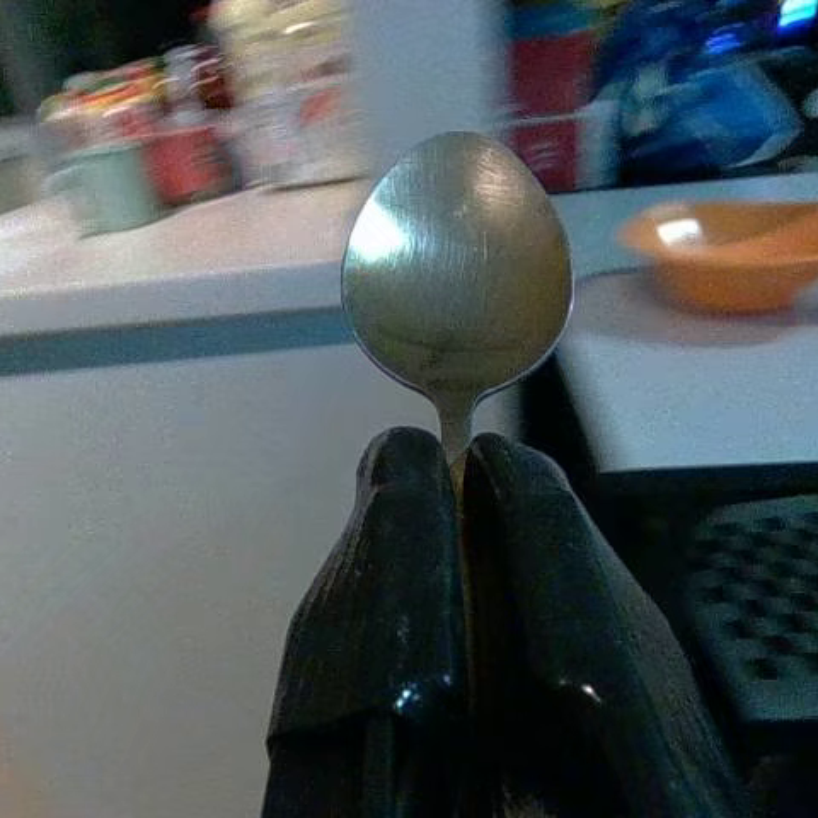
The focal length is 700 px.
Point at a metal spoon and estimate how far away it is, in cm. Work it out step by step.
Location: (457, 264)
Endpoints: (382, 179), (532, 367)
Size in pixels = √((532 - 382)² + (367 - 179)²) = 241 px
True size ≈ 4.4 cm
Depth = focal length · true size / size in pixels = 700 · 4.4 / 241 = 12.8 cm
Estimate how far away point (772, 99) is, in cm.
103.1
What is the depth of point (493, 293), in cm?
12.2
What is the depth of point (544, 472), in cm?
8.4
